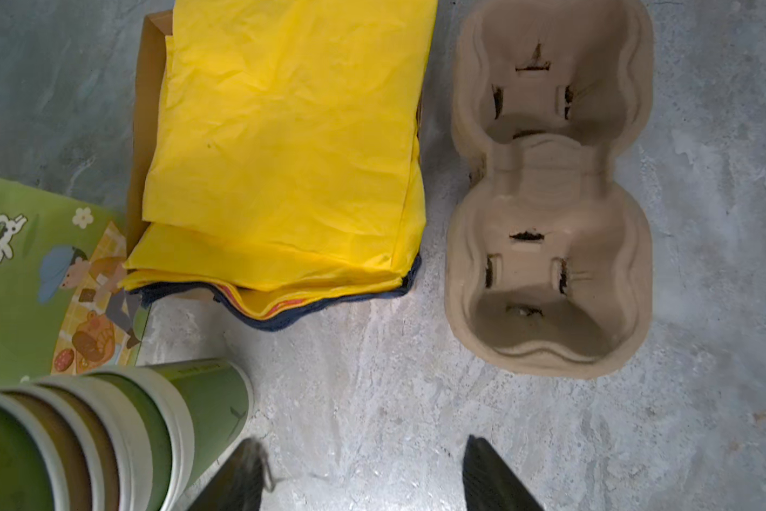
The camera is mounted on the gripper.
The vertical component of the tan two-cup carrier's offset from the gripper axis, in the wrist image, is 1.3 inches up.
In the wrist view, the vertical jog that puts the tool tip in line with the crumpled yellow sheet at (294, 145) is 1.4 inches up.
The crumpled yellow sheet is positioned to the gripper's left.
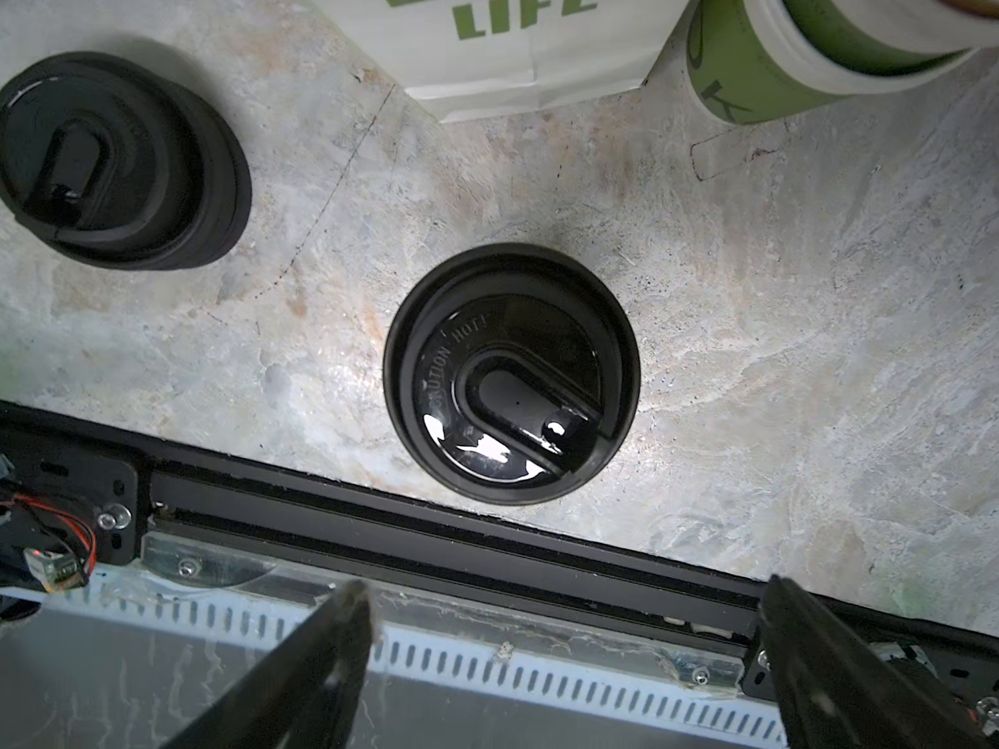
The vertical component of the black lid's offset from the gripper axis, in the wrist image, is 0.9 inches up.
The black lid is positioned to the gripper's left.
